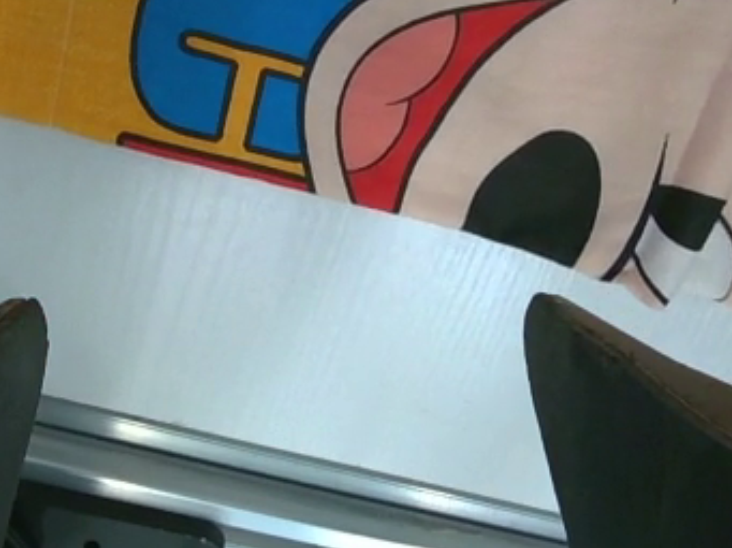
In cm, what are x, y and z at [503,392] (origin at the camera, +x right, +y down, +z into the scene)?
(4.9, 4.3, 31.9)

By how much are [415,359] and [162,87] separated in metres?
0.132

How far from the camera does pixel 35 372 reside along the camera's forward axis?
0.141 metres

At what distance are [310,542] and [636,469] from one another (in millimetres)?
250

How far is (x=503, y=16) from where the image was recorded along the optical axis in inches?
10.17

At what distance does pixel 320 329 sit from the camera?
0.298 meters

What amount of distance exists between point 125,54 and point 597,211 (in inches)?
6.44

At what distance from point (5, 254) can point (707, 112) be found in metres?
0.236

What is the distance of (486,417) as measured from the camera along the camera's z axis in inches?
12.74

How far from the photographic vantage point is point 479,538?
1.147 feet

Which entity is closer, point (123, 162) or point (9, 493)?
point (9, 493)

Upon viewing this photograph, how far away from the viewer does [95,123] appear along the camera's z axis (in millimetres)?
254

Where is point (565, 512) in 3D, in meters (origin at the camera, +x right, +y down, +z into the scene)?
(0.030, 0.036, 0.135)

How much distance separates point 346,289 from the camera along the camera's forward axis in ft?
0.959

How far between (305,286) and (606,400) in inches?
7.15

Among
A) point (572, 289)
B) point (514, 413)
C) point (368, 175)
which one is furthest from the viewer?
point (514, 413)

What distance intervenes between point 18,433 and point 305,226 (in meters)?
0.158

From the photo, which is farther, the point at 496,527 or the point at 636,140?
the point at 496,527

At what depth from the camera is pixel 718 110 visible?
281 millimetres

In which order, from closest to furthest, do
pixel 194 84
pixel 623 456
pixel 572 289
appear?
1. pixel 623 456
2. pixel 194 84
3. pixel 572 289

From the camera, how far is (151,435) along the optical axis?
0.309 metres

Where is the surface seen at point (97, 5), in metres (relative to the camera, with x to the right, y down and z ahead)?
(-0.080, -0.080, 0.239)
